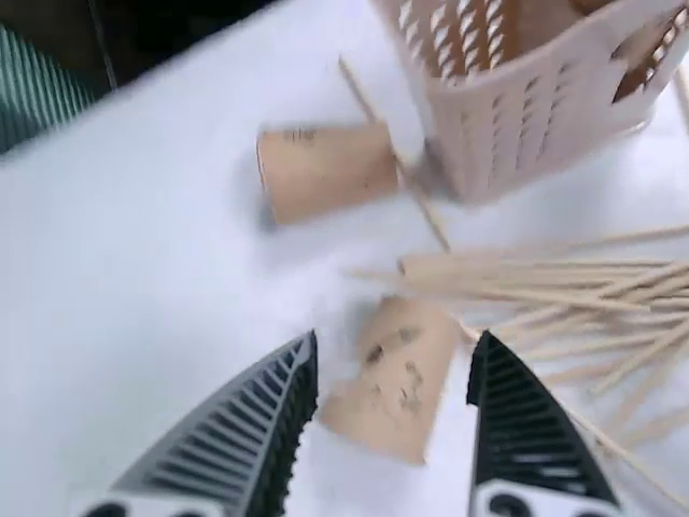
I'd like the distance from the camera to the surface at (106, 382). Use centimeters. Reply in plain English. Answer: Looking through the camera, the surface at (106, 382) is about 36.2 centimeters away.
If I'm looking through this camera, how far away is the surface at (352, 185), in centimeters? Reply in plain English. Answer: In camera coordinates, the surface at (352, 185) has a depth of 31.2 centimeters.
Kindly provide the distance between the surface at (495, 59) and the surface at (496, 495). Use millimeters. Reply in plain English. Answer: The direct distance between the surface at (495, 59) and the surface at (496, 495) works out to 281 millimeters.
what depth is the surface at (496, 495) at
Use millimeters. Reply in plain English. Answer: The camera sees the surface at (496, 495) at a depth of 78 millimeters.
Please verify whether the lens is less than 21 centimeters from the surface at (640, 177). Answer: No
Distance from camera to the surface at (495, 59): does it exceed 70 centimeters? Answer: No
